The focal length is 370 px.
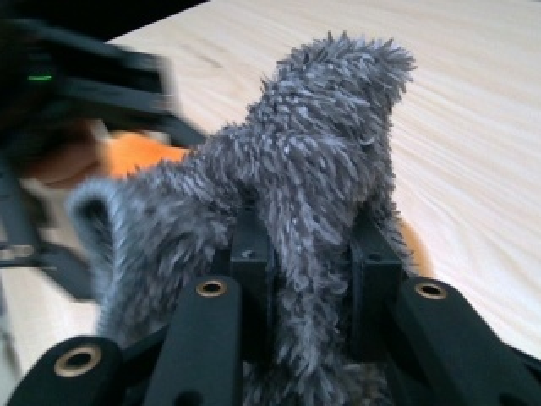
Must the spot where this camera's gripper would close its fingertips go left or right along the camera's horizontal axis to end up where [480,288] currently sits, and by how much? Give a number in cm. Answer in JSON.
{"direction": "right", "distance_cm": 10.8}

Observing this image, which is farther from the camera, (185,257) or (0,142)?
(0,142)

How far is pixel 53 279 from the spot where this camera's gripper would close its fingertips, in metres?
0.10

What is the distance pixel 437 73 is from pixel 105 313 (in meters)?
0.36

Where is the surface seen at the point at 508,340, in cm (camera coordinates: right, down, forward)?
(11.7, 6.8, 18.2)

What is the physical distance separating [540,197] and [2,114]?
302 mm

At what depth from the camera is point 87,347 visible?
0.06 metres

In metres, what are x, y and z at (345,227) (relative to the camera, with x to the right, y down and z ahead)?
(0.017, 0.005, 0.082)

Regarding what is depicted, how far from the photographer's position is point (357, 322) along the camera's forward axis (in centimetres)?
7.5

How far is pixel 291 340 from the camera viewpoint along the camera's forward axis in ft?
0.25

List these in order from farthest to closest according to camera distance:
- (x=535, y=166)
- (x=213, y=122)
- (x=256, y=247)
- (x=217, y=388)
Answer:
(x=213, y=122), (x=535, y=166), (x=256, y=247), (x=217, y=388)

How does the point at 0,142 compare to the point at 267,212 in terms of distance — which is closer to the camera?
the point at 267,212

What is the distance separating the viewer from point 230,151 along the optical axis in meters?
0.09

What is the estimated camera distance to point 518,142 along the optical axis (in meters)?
0.27

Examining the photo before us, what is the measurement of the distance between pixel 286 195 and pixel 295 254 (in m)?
0.01

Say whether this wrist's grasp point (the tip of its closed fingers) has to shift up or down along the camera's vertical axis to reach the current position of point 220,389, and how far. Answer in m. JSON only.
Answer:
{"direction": "down", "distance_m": 0.018}

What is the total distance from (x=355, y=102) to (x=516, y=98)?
0.30 metres

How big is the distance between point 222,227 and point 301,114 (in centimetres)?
3.3

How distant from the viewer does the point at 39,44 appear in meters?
0.16

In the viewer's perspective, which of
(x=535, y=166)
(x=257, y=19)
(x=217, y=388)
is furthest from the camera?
(x=257, y=19)

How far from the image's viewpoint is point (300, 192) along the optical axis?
81mm

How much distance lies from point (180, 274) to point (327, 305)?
0.116 feet

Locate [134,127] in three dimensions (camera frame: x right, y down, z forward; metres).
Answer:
(-0.065, -0.036, 0.173)

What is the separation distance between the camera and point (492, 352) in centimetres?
5.4

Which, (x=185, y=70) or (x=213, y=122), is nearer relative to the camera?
(x=213, y=122)

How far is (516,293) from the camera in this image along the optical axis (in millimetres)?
197

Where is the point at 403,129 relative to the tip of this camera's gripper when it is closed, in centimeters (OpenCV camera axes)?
(10.1, -6.6, 18.8)
